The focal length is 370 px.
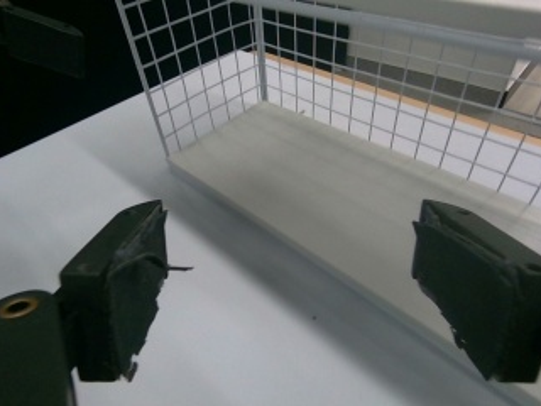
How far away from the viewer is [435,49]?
1.63 m

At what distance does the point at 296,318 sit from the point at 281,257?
56mm

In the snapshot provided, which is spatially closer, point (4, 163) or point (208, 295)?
point (208, 295)

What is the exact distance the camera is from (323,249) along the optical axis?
28.9 cm

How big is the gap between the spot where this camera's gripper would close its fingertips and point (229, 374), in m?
0.17

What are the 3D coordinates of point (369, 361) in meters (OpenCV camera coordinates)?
(0.064, 0.103, 0.241)

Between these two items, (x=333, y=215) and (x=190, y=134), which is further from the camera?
(x=190, y=134)

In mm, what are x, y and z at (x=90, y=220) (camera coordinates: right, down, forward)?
(-178, 18, 356)

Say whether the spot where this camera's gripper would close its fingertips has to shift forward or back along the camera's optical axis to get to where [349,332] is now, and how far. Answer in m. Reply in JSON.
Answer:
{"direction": "forward", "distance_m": 0.143}

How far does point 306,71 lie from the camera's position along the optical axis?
0.54 metres

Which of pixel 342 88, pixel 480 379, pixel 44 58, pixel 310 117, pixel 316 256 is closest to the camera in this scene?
pixel 44 58

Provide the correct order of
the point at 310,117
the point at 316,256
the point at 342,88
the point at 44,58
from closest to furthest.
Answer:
the point at 44,58, the point at 316,256, the point at 310,117, the point at 342,88

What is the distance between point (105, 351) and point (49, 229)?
345 mm

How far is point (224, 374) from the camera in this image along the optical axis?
24.2cm

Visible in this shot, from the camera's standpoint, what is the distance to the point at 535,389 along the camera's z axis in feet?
0.68

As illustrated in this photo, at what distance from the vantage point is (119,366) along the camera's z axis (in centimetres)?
6.4

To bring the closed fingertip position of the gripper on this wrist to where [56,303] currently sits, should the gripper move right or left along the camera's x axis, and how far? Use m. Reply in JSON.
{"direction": "left", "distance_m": 0.040}

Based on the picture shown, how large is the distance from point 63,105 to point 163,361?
83.8cm

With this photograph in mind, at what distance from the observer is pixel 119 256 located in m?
0.07

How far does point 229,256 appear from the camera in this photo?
312 millimetres

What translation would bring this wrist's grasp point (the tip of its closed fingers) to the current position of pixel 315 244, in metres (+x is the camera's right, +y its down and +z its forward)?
(0.030, 0.027, 0.181)

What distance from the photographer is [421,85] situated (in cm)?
171.6

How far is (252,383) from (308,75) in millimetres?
430

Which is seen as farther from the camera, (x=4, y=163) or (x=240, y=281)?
(x=4, y=163)

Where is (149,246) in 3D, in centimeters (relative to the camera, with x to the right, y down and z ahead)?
(-2.7, 1.0, 8.0)

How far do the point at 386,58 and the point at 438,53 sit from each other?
0.25 meters

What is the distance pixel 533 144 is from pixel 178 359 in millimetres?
405
